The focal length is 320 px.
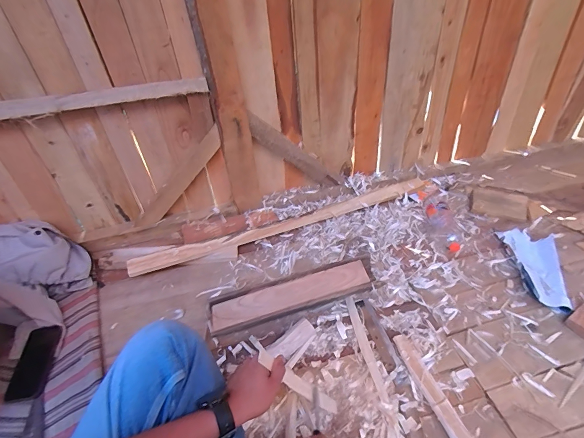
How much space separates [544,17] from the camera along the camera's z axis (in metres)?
0.994

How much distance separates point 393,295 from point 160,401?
1.928 feet

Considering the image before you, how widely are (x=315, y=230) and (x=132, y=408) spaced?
67.4 centimetres

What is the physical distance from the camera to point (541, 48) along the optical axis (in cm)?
106.2

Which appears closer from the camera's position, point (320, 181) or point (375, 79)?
point (375, 79)

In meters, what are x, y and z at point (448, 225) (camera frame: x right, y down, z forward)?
(0.464, 0.017, 0.989)

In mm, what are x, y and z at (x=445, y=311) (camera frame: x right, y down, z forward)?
(368, 222, 811)

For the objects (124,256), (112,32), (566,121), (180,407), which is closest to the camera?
(180,407)

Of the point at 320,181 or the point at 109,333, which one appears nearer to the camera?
the point at 109,333

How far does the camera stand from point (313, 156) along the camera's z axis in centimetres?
103.9

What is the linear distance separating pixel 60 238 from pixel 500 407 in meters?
1.086

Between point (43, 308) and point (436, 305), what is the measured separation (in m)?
0.946

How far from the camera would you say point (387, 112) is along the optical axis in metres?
1.044

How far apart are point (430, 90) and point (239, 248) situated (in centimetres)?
78.5

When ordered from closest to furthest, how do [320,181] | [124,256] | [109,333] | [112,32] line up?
[112,32], [109,333], [124,256], [320,181]

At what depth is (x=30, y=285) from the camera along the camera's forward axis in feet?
2.570

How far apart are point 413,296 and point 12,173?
1094 millimetres

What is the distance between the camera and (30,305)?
0.741m

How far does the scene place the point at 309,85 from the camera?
0.914m

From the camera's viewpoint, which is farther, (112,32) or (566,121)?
(566,121)

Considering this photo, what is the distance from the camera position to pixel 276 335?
2.491 feet

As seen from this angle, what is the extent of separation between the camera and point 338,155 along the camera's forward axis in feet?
3.599

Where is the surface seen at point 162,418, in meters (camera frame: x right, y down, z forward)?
(-0.178, 0.273, 0.450)
